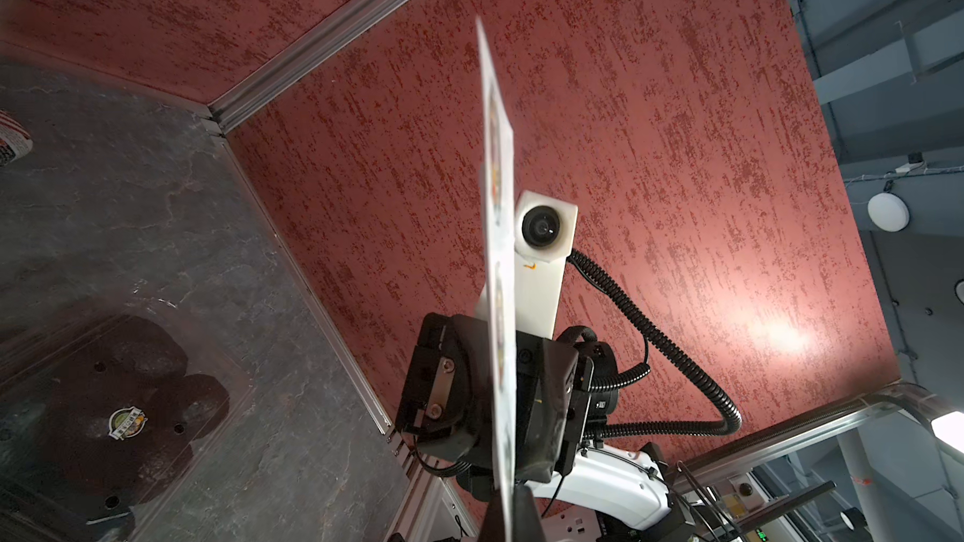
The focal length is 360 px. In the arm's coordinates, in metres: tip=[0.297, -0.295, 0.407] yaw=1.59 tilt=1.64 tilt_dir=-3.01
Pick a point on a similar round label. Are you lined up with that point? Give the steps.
Similar round label: pixel (126, 423)
Going straight down, the gripper lands: below the picture
Offset right in the picture: about -0.058 m
Offset up in the picture: about 0.159 m
Picture right, in the arm's axes = (cos(yaw), sin(yaw)) = (cos(1.59), sin(1.59)) = (-0.019, 1.000)
Picture up, in the arm's axes = (-sin(yaw), cos(yaw)) = (-1.000, -0.019)
Move = offset right * picture right + offset up * picture up = -0.058 * (-0.019, 1.000) + 0.159 * (-1.000, -0.019) = (-0.158, -0.061) m
Goal = tip + move = (0.297, -0.295) + (-0.158, -0.061) = (0.139, -0.356) m
Distance to move = sqrt((-0.158)^2 + (-0.061)^2) = 0.169 m
Lined up (within 0.02 m)? 0.169 >= 0.02, so no
